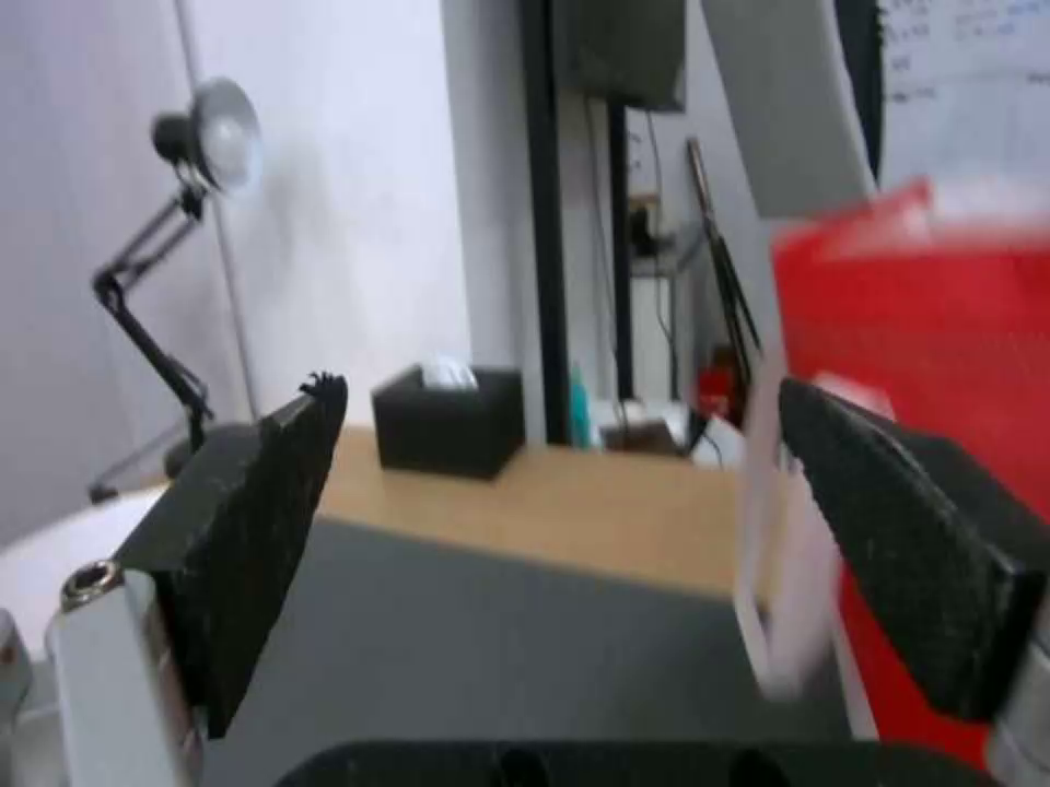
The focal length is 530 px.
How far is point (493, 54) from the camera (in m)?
0.905
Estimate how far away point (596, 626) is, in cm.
49.6
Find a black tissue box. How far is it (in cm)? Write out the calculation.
Position in the image: (454, 433)
Edge pixels: (374, 420), (523, 425)
Apparent span = sqrt((523 - 374)^2 + (425 - 420)^2) = 149 px
Actual span: about 22.7 cm
Depth = focal length * actual span / apparent span = 530 * 22.7 / 149 = 80.7 cm
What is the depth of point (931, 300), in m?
0.160
